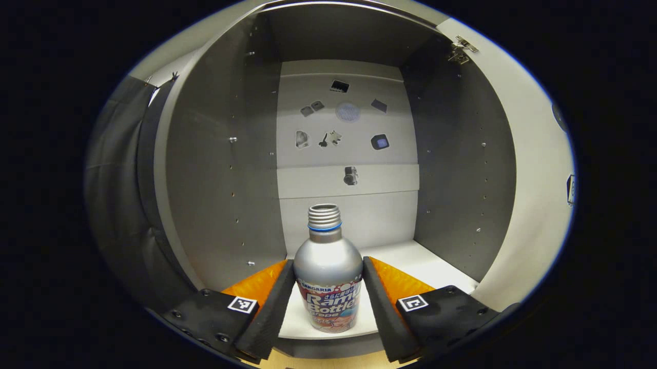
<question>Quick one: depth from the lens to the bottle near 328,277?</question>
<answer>Approximately 4.2 inches.</answer>
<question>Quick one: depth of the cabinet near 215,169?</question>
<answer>Approximately 5.0 inches.</answer>
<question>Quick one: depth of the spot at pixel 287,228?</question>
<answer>Approximately 13.8 inches.</answer>
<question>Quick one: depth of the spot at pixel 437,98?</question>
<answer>Approximately 9.7 inches.</answer>
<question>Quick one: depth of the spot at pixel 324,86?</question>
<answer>Approximately 13.7 inches.</answer>
